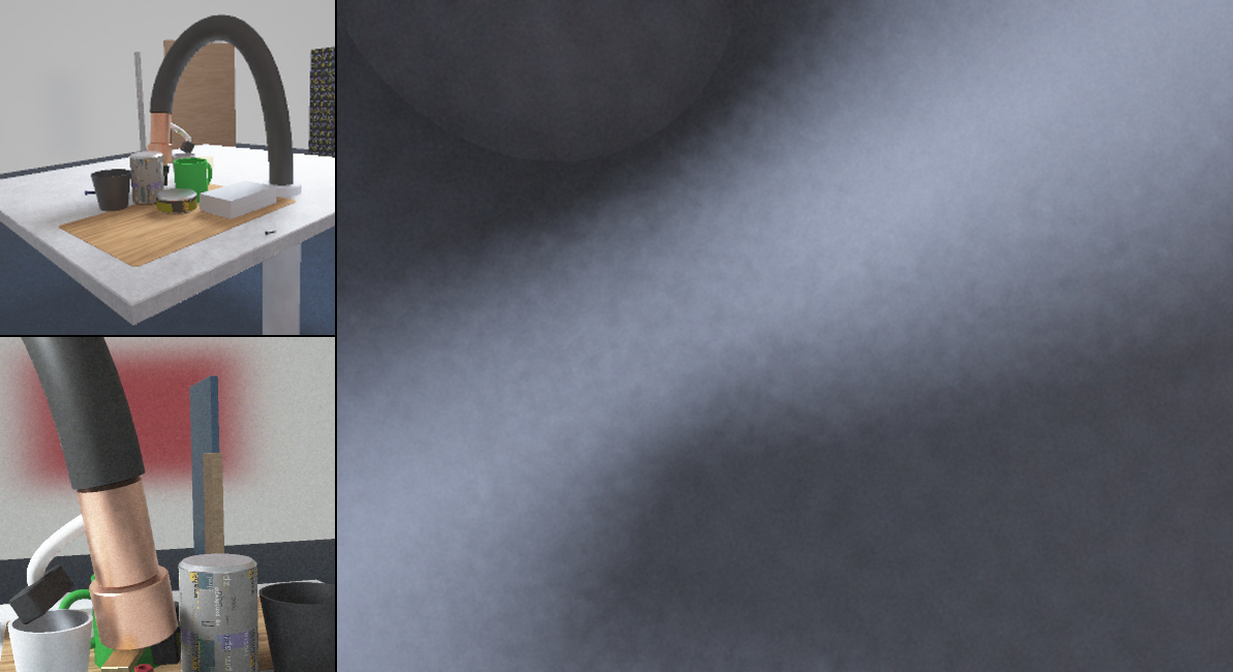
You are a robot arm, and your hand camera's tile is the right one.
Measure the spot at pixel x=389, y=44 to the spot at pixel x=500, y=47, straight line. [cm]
1.1
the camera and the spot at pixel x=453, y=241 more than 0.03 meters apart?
Yes
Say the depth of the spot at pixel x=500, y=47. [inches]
3.0
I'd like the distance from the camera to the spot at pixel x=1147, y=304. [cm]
2.7
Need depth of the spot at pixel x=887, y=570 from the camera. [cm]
3.3
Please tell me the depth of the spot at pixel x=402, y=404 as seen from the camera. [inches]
1.9
